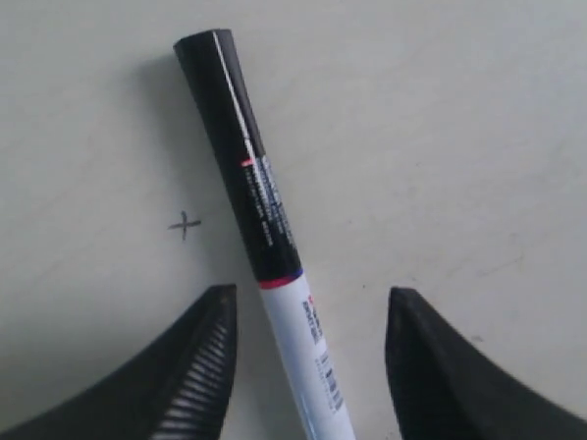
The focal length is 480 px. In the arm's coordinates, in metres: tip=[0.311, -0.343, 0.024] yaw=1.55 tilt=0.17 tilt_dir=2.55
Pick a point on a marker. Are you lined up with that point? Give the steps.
Marker: pixel (208, 56)
Spot straight below the gripper: (309, 280)
Offset right in the image ≈ -0.027 m
Offset up in the image ≈ 0.064 m
Image right, in the arm's axes = (cos(yaw), sin(yaw)) = (cos(1.55), sin(1.55)) = (0.021, 1.000)
Image up, in the arm's axes = (-sin(yaw), cos(yaw)) = (-1.000, 0.021)
Move = offset right × image right + offset up × image up = -0.027 × (0.021, 1.000) + 0.064 × (-1.000, 0.021) = (-0.065, -0.026) m
Goal = tip + move = (0.311, -0.343) + (-0.065, -0.026) = (0.246, -0.369) m
Length of the move = √((-0.065)² + (-0.026)²) = 0.070 m
Lined up (within 0.02 m)? 0.070 ≥ 0.02, so no
